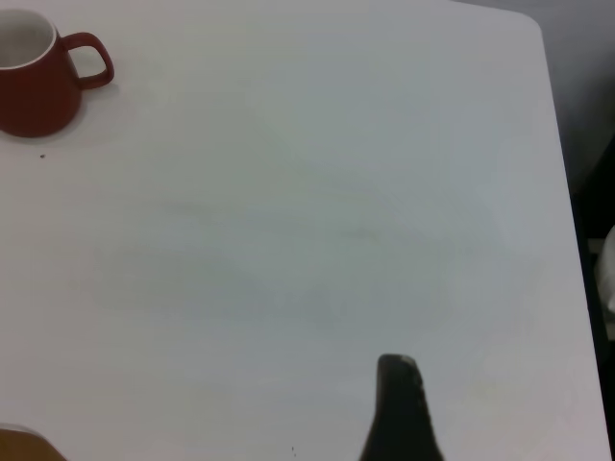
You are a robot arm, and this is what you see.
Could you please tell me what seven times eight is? Fifty-six.
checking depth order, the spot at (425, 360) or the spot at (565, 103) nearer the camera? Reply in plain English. The spot at (425, 360) sits closer.
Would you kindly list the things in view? A mug, a white table, a dark gripper finger and a brown object at the corner.
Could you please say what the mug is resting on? The mug is on the white table.
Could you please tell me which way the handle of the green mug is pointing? The mug is actually dark red rather than green, and its handle points to the right.
